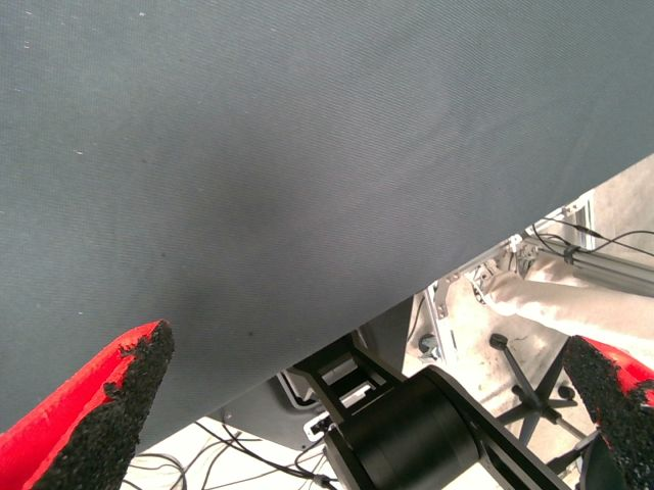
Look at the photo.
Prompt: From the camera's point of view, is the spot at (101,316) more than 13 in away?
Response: No

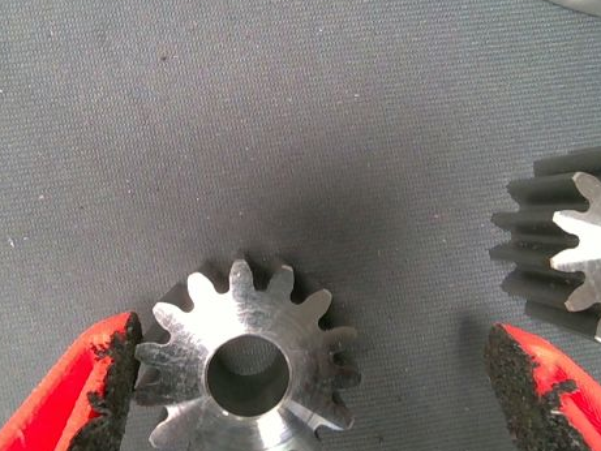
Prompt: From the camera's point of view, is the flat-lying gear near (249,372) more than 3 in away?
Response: Yes

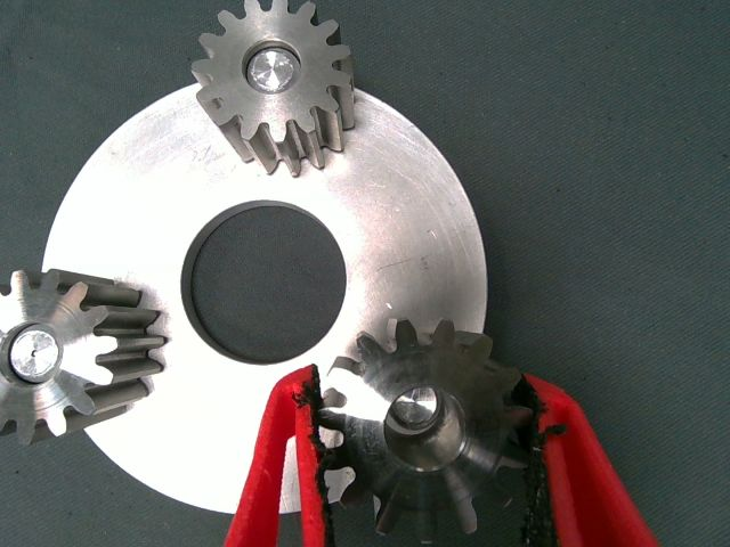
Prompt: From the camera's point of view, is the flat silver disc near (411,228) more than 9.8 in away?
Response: No

